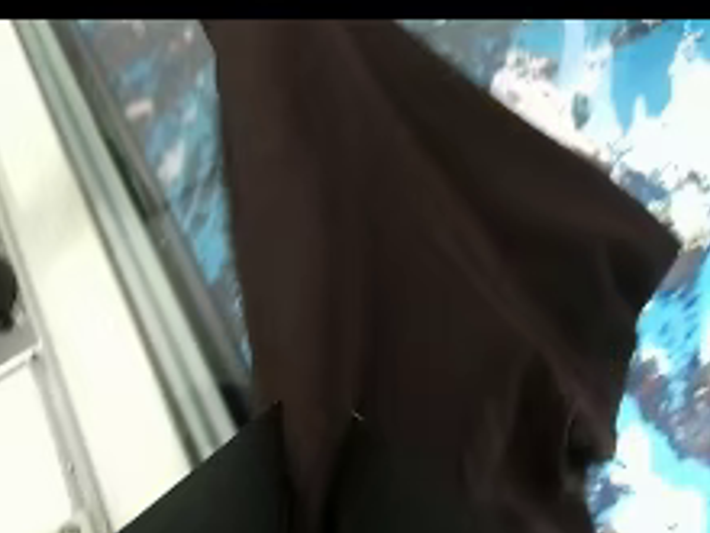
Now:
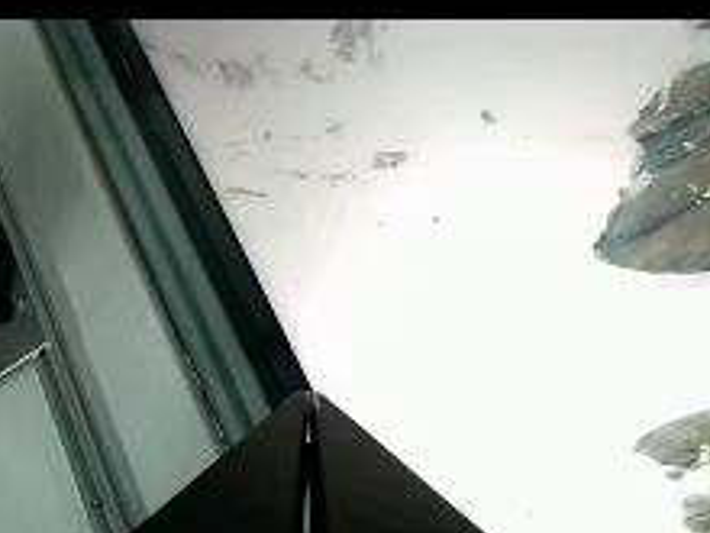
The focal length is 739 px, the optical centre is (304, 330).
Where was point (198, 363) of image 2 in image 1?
[164, 362]
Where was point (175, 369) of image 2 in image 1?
[145, 368]
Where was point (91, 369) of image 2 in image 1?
[75, 370]
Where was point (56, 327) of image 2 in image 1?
[48, 337]
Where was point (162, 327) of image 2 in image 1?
[137, 336]
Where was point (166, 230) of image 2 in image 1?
[146, 263]
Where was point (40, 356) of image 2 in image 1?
[32, 360]
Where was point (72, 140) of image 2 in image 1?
[75, 198]
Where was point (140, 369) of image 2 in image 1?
[116, 369]
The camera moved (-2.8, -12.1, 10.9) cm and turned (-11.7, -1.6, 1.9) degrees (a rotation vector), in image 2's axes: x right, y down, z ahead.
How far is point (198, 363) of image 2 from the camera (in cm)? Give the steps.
In image 1: (164, 362)
Lens distortion: small
Without the rotation = (164, 362) rotated by (11.7, 1.6, -1.9) degrees = (182, 215)
Disparity in y = 215 - 363 = -148 px
Pixels from centre = 215 - 330 = -115 px
Depth = (focal length × move down - pixels from centre × move ahead) / disparity = (739 × (-12.1) - (-115) × 10.9) / (-148) = (-8941.9 - (-1253.5)) / (-148) = -7688.4 / (-148) = 51.9 cm
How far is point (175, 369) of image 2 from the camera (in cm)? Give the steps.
In image 1: (145, 368)
Lens distortion: small
Without the rotation = (145, 368) rotated by (11.7, 1.6, -1.9) degrees = (164, 221)
Disparity in y = 221 - 369 = -148 px
Pixels from centre = 221 - 330 = -109 px
Depth = (focal length × move down - pixels from centre × move ahead) / disparity = (739 × (-12.1) - (-109) × 10.9) / (-148) = (-8941.9 - (-1188.1)) / (-148) = -7753.8 / (-148) = 52.4 cm
